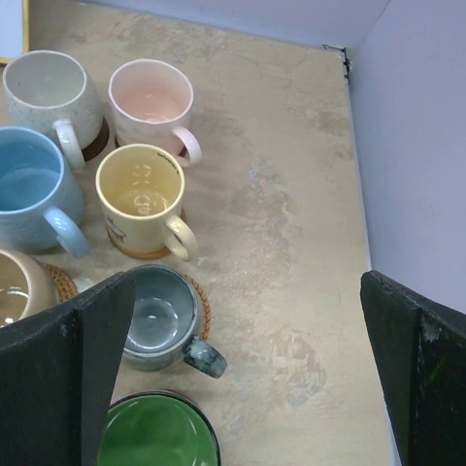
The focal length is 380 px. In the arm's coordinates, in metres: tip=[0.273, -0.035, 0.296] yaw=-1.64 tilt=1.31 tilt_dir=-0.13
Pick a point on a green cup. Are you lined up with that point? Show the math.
Green cup: at (153, 427)
Where the gripper would land if lowered vertically: (200, 347)
Error right in the picture ≈ -0.033 m
Error up in the picture ≈ -0.061 m
Picture right, in the arm's axes = (cos(yaw), sin(yaw)) = (cos(-1.64), sin(-1.64)) = (-0.069, -0.998)
Picture up, in the arm's axes = (-sin(yaw), cos(yaw)) = (0.998, -0.069)
Move = error right · picture right + error up · picture up = -0.033 · (-0.069, -0.998) + (-0.061) · (0.998, -0.069) = (-0.059, 0.037) m
Target = tip + move = (0.273, -0.035) + (-0.059, 0.037) = (0.214, 0.002) m
Length of the move = √((-0.059)² + 0.037²) = 0.070 m
Lined up (within 0.02 m)? 0.070 ≥ 0.02, so no
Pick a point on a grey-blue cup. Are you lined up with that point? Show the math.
Grey-blue cup: at (162, 335)
Where the gripper would land if lowered vertically: (200, 347)
Error right in the picture ≈ -0.033 m
Error up in the picture ≈ 0.020 m
Picture right, in the arm's axes = (cos(yaw), sin(yaw)) = (cos(-1.64), sin(-1.64)) = (-0.069, -0.998)
Picture up, in the arm's axes = (-sin(yaw), cos(yaw)) = (0.998, -0.069)
Move = error right · picture right + error up · picture up = -0.033 · (-0.069, -0.998) + 0.020 · (0.998, -0.069) = (0.022, 0.032) m
Target = tip + move = (0.273, -0.035) + (0.022, 0.032) = (0.295, -0.003) m
Length of the move = √(0.022² + 0.032²) = 0.039 m
Lined up (within 0.02 m)? 0.039 ≥ 0.02, so no
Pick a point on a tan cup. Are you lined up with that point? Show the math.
Tan cup: at (141, 180)
Where the gripper would land if lowered vertically: (200, 347)
Error right in the picture ≈ -0.070 m
Error up in the picture ≈ 0.180 m
Picture right, in the arm's axes = (cos(yaw), sin(yaw)) = (cos(-1.64), sin(-1.64)) = (-0.069, -0.998)
Picture up, in the arm's axes = (-sin(yaw), cos(yaw)) = (0.998, -0.069)
Move = error right · picture right + error up · picture up = -0.070 · (-0.069, -0.998) + 0.180 · (0.998, -0.069) = (0.184, 0.057) m
Target = tip + move = (0.273, -0.035) + (0.184, 0.057) = (0.457, 0.022) m
Length of the move = √(0.184² + 0.057²) = 0.193 m
Lined up (within 0.02 m)? 0.193 ≥ 0.02, so no
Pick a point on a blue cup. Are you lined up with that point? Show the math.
Blue cup: at (16, 183)
Where the gripper would land if lowered vertically: (200, 347)
Error right in the picture ≈ -0.204 m
Error up in the picture ≈ 0.174 m
Picture right, in the arm's axes = (cos(yaw), sin(yaw)) = (cos(-1.64), sin(-1.64)) = (-0.069, -0.998)
Picture up, in the arm's axes = (-sin(yaw), cos(yaw)) = (0.998, -0.069)
Move = error right · picture right + error up · picture up = -0.204 · (-0.069, -0.998) + 0.174 · (0.998, -0.069) = (0.188, 0.192) m
Target = tip + move = (0.273, -0.035) + (0.188, 0.192) = (0.461, 0.157) m
Length of the move = √(0.188² + 0.192²) = 0.269 m
Lined up (within 0.02 m)? 0.269 ≥ 0.02, so no
